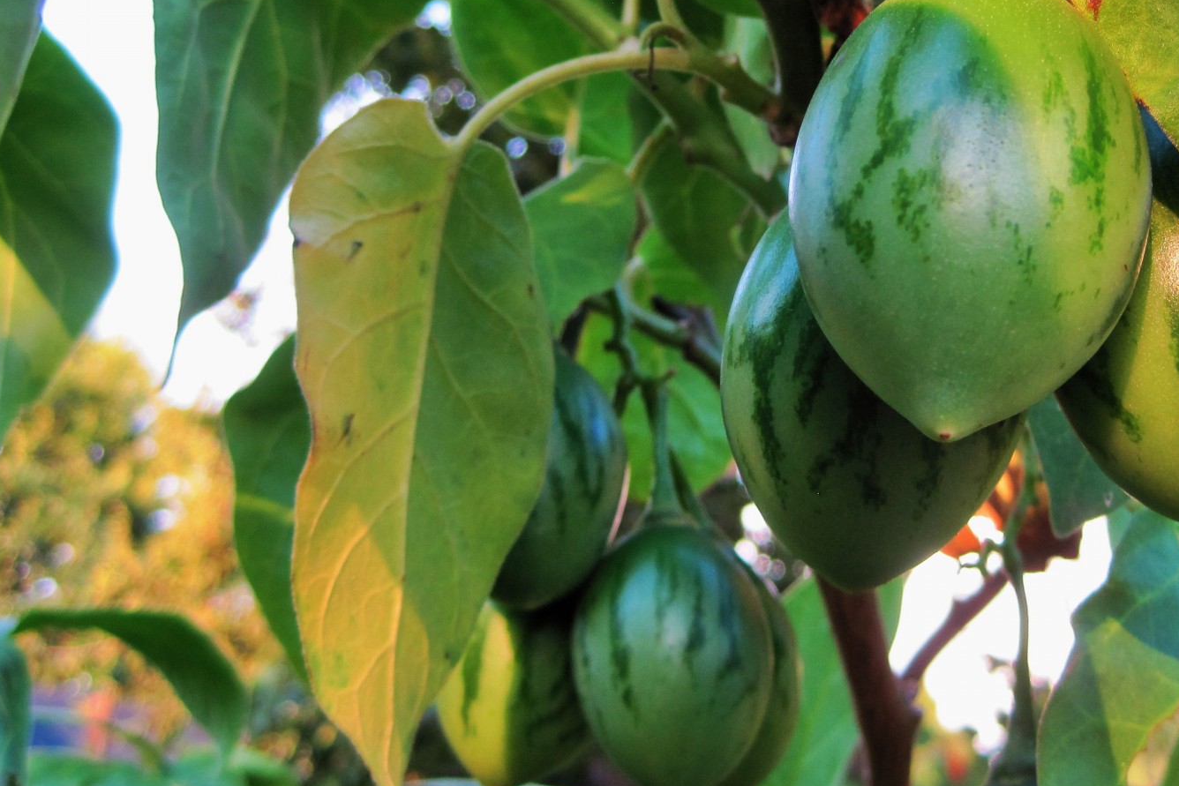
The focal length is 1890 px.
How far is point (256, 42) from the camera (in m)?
0.389
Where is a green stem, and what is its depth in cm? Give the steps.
Position in the image: (566, 76)
Endpoints: (454, 136), (685, 51)
Size in the image = √((685 - 454)² + (136 - 51)²) = 246 px
Actual size ≈ 4.4 cm
Depth = focal length · actual size / size in the image = 1890 · 4.4 / 246 = 33.8 cm
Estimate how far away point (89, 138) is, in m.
0.431
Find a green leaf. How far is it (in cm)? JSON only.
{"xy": [407, 413], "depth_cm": 32.6}
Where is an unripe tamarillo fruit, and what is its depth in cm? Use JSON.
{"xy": [967, 198], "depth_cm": 22.6}
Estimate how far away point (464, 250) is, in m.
0.341
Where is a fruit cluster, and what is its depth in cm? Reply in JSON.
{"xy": [620, 637], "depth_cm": 36.3}
